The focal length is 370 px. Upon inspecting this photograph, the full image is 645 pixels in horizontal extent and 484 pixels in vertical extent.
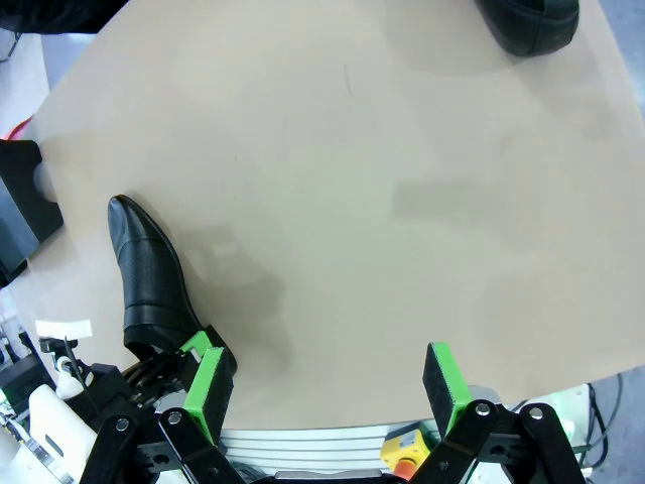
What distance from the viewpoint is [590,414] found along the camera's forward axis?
420 millimetres

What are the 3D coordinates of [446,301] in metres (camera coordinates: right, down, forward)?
(0.115, 0.048, 0.325)

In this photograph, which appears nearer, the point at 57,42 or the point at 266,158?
the point at 266,158

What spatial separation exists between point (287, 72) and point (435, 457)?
0.319 meters

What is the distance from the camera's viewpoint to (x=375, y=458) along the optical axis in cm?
60.7

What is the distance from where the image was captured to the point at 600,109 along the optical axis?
22.4 centimetres

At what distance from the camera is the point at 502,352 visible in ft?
1.053

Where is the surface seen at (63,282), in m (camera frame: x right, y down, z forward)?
(-0.471, 0.060, 0.546)

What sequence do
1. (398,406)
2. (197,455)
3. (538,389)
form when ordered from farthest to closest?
(398,406)
(538,389)
(197,455)

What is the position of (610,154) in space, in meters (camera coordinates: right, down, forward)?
(0.242, -0.080, 0.232)

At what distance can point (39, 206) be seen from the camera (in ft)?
1.481

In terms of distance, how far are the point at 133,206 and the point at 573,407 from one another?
67.8cm

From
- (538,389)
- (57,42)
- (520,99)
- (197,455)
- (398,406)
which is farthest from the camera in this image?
(57,42)

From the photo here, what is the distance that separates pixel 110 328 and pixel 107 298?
59 millimetres

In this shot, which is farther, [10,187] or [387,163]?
[10,187]

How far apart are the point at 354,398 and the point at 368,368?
50mm

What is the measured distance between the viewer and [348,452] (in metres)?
0.625

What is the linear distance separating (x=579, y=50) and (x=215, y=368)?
0.336 metres

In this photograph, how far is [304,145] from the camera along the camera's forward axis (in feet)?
1.062

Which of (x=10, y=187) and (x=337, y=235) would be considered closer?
(x=337, y=235)

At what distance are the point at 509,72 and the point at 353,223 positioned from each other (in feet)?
0.632

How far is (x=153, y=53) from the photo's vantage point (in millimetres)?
343

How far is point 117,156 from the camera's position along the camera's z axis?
1.333 feet
